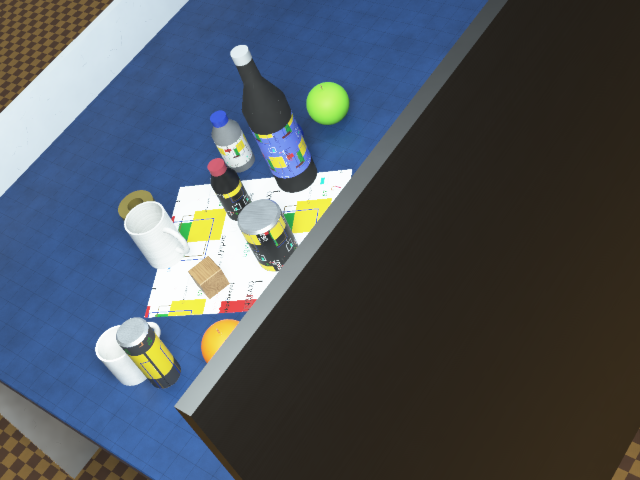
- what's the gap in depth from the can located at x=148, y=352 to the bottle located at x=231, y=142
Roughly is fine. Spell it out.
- Twenty-seven centimetres
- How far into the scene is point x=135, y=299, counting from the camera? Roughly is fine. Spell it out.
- One hundred sixty-seven centimetres
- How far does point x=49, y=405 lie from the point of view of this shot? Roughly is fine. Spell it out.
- One hundred fifty-nine centimetres
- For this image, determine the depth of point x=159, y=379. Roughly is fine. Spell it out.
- One hundred fifty-one centimetres
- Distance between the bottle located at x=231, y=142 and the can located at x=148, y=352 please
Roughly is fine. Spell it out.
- Forty-five centimetres
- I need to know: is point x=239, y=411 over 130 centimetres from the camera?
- No
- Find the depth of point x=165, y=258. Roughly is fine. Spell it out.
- One hundred sixty-eight centimetres
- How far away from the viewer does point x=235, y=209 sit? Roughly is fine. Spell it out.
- One hundred sixty-nine centimetres
